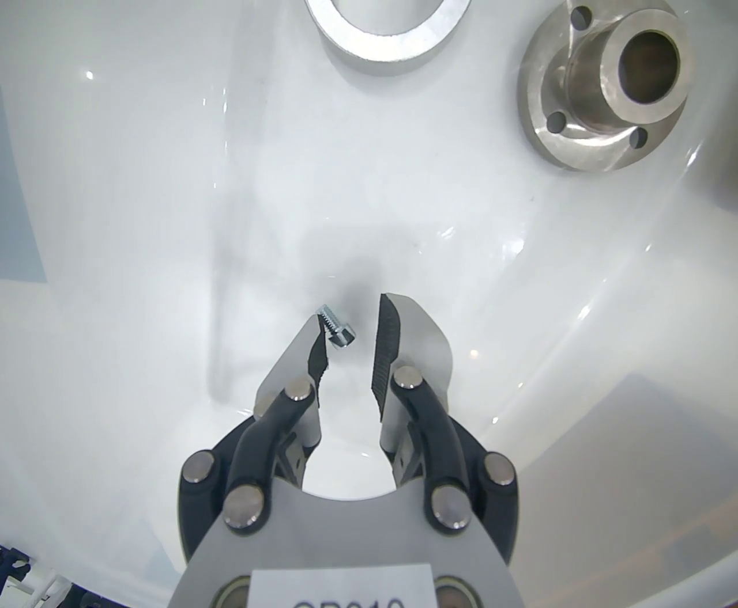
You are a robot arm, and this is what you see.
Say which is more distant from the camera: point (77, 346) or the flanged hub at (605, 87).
Point (77, 346) is the farther one.
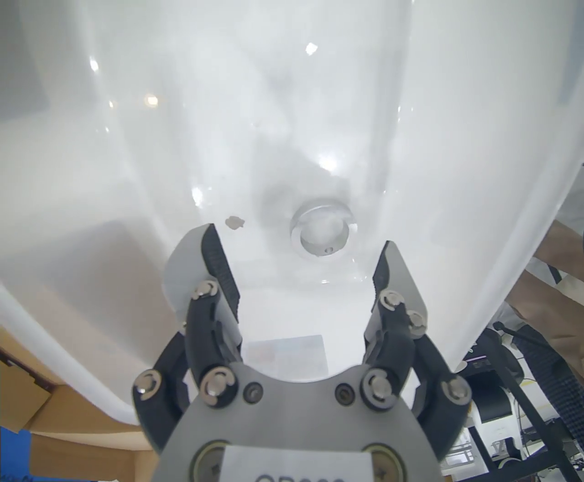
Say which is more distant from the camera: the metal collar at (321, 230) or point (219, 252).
The metal collar at (321, 230) is the farther one.
